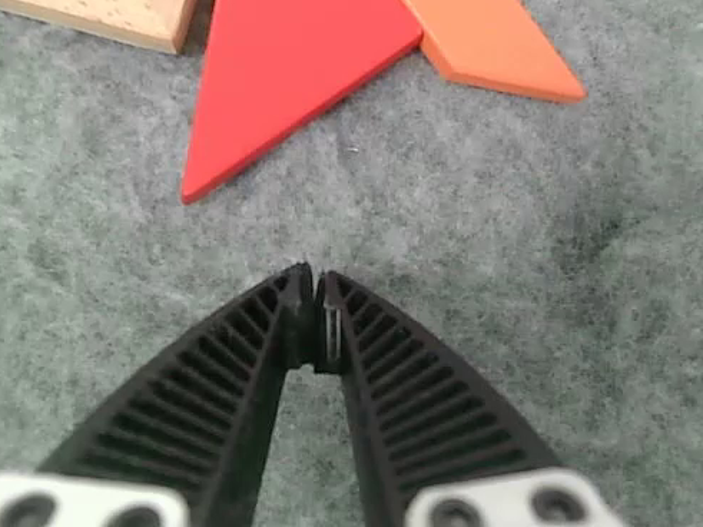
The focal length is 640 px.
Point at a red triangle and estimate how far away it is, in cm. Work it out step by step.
Pixel: (308, 22)
Edge pixels: (213, 18), (404, 53)
Apparent size = √((404 − 213)² + (53 − 18)²) = 194 px
Actual size ≈ 4.5 cm
Distance = focal length × actual size ÷ apparent size = 640 × 4.5 ÷ 194 = 14.8 cm
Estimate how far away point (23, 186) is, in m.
0.142
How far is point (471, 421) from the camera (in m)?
0.087
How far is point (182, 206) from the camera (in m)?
0.147
